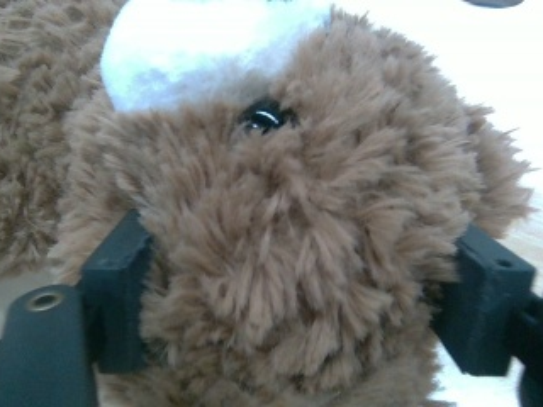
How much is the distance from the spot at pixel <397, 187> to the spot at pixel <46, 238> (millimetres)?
119mm
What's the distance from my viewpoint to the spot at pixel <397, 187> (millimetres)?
76mm
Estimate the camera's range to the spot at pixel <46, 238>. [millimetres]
128mm
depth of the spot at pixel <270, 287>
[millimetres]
68mm
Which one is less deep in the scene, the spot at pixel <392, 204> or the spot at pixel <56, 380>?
the spot at pixel <56, 380>
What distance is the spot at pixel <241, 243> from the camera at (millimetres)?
71mm
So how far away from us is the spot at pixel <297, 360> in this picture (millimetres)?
67mm
